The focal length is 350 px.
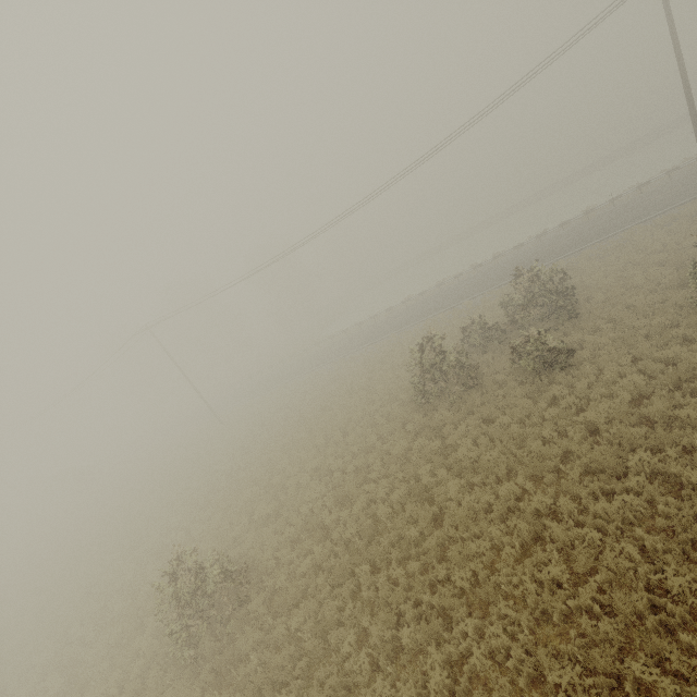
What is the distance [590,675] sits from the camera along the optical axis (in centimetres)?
646

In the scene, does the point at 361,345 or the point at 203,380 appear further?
the point at 203,380

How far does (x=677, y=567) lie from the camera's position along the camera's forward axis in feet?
22.5

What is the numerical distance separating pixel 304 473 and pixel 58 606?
15901mm

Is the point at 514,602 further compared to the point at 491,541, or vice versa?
the point at 491,541

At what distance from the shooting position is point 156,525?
2266cm

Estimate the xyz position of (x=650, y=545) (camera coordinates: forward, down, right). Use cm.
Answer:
(749, 422, 649)

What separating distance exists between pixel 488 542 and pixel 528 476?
2848mm

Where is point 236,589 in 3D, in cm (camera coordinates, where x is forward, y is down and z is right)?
(1286, 890, -412)

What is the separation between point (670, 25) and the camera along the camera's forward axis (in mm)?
16406

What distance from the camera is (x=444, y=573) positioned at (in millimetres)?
9406

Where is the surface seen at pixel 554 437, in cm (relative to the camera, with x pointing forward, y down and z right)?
(1184, 302, 701)

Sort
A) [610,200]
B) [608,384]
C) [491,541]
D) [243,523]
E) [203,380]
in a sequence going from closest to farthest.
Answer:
[491,541] < [608,384] < [243,523] < [610,200] < [203,380]

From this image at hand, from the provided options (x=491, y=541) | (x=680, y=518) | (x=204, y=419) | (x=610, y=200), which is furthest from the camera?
(x=204, y=419)

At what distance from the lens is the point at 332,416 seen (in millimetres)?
22500

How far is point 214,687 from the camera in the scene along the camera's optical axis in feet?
33.3

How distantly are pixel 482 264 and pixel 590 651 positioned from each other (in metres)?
32.7

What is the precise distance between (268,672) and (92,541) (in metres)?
23.3

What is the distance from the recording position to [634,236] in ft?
70.2

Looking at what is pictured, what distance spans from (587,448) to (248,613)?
12220 mm

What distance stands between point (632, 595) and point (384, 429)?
11.5 metres

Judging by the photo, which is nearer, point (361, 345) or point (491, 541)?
point (491, 541)
